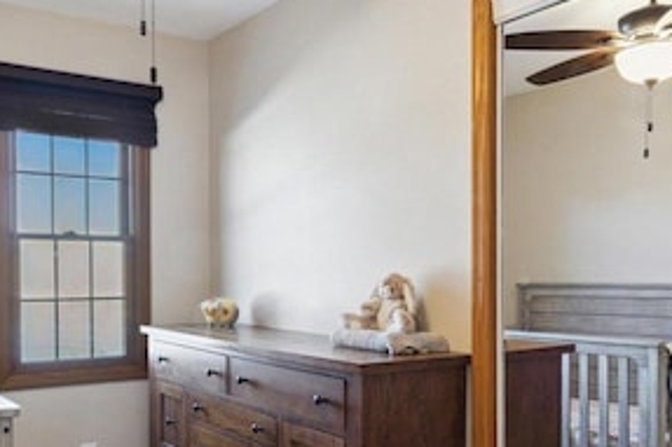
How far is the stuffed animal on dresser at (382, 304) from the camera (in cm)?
258.6
